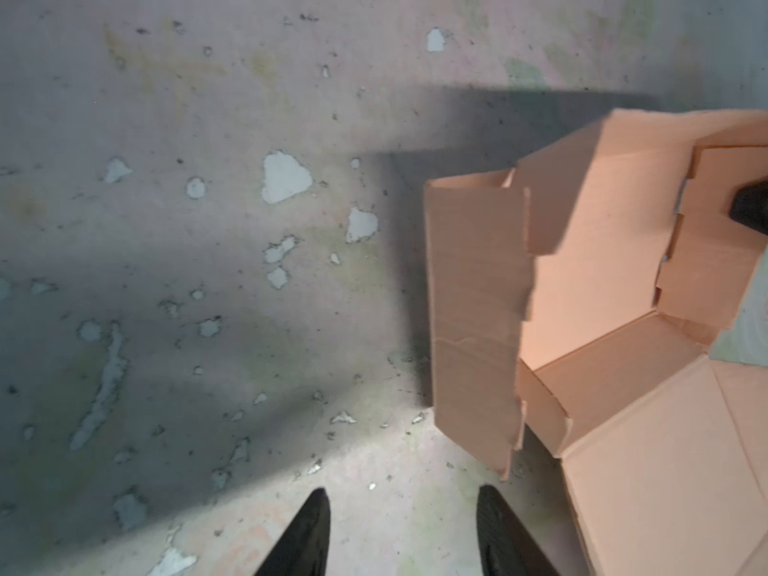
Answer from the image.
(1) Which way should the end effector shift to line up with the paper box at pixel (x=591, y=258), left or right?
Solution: Pretty sure it's right.
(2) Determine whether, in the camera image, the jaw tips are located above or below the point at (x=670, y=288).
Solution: In the camera image, the jaw tips are below the point at (x=670, y=288).
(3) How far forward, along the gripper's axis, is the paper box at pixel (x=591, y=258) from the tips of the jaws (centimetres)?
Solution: Approx. 10.8 cm.
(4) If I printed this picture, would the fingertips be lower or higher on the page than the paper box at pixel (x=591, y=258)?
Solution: The fingertips are lower in the picture.
